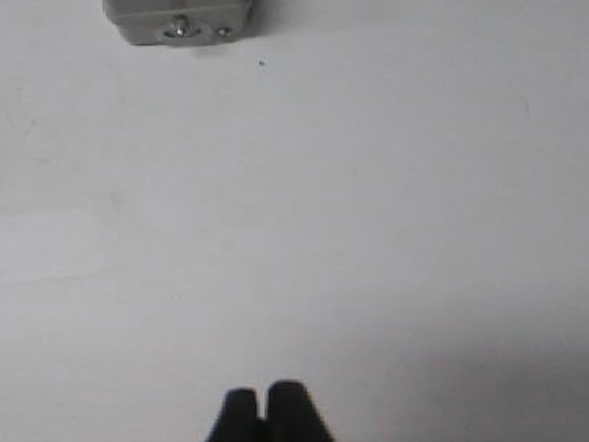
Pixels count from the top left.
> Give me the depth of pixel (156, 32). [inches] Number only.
12.9
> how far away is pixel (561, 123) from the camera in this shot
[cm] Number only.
34.3
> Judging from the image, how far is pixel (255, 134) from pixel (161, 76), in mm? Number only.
49
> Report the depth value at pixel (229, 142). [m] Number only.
0.338
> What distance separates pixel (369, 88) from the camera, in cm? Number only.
34.4
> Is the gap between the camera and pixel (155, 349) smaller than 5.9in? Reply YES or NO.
NO
